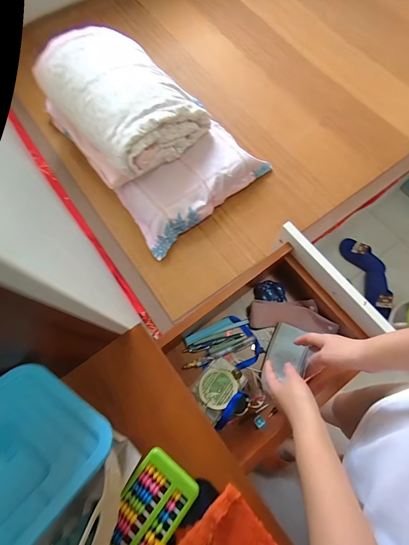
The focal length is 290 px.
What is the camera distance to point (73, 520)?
1.209ft

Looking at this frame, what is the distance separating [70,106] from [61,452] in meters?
0.946

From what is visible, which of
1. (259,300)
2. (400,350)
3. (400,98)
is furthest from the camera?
(400,98)

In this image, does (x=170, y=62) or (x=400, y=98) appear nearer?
(x=400, y=98)

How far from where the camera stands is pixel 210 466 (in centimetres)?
44.8

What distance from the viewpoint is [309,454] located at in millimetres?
361

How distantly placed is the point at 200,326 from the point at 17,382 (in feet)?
1.344

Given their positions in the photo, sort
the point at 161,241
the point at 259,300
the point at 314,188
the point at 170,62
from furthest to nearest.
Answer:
the point at 170,62, the point at 314,188, the point at 161,241, the point at 259,300

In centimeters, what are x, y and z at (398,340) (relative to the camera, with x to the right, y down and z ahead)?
(26.0, 9.0, 38.6)

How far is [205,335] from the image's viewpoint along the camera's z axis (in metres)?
0.672

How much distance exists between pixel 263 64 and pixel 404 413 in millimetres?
1393

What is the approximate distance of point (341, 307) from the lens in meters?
0.609

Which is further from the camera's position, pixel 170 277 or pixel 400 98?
pixel 400 98

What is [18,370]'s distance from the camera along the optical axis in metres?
0.337

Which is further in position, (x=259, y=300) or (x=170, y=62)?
(x=170, y=62)

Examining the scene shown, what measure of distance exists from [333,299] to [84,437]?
518mm

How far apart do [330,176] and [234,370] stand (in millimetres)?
772

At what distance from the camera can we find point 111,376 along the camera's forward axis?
1.626 feet

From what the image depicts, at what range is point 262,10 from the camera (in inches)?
57.69

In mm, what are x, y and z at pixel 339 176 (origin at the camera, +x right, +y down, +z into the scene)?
(475, -340, 1016)

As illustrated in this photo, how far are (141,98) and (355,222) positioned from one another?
1212 millimetres

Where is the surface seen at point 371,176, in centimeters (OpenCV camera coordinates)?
(58.6, -33.8, 101.7)

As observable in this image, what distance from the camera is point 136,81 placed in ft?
2.766
